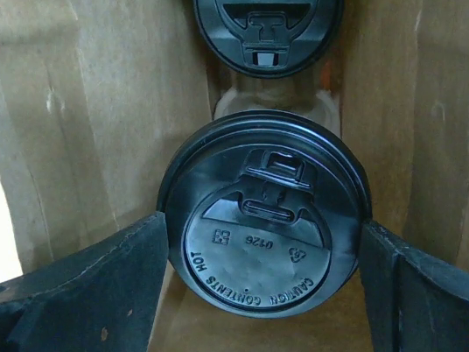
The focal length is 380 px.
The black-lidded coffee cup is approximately 0.075m in width.
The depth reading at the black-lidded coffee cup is 0.139m.
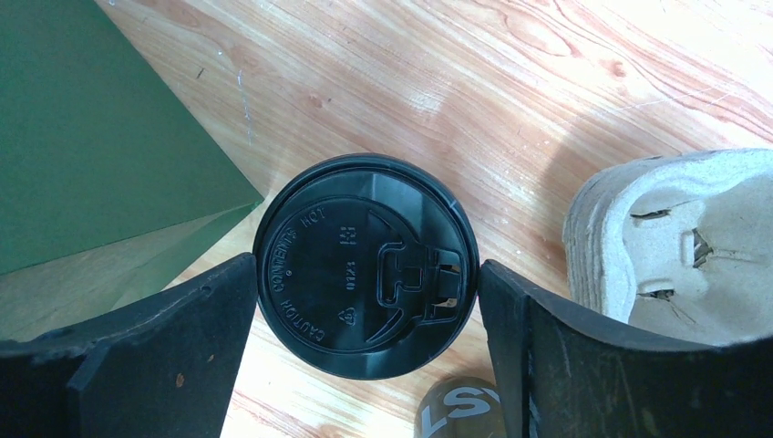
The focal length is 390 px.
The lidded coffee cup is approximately 0.081m in width.
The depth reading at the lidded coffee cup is 0.140m.
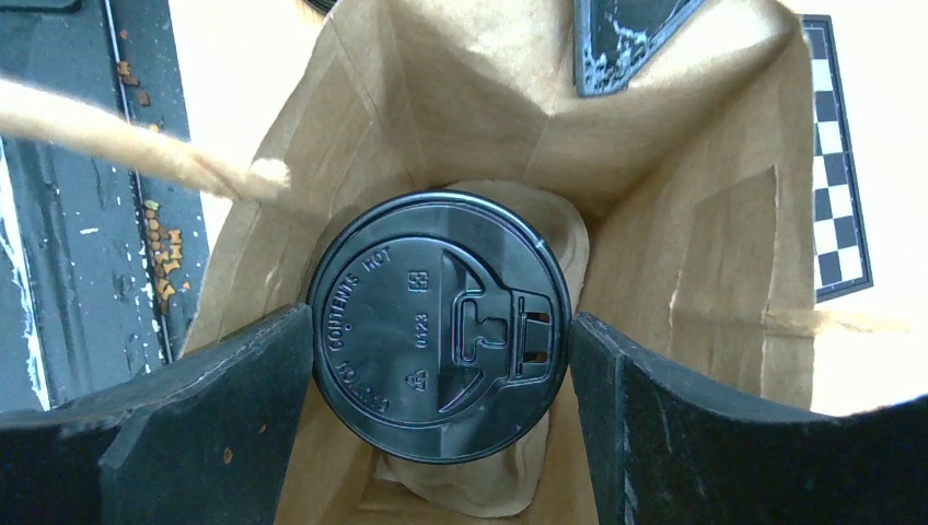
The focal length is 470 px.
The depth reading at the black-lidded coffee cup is 0.143m.
